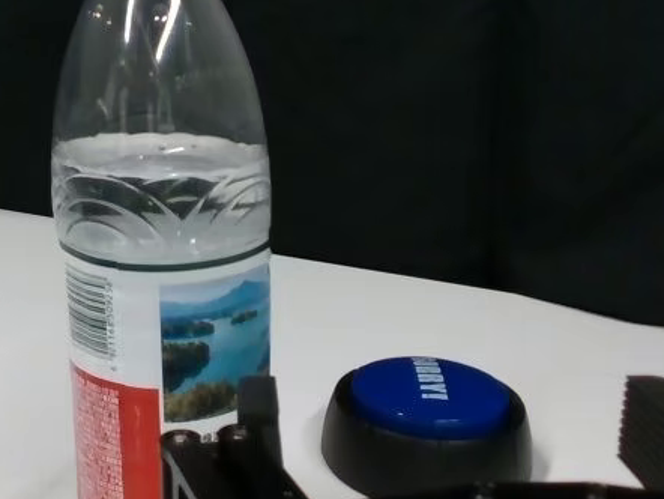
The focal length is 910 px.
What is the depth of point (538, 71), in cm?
55.5
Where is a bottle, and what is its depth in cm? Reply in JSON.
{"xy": [158, 155], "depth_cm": 23.6}
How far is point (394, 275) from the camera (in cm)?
63.9
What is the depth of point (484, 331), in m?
0.541
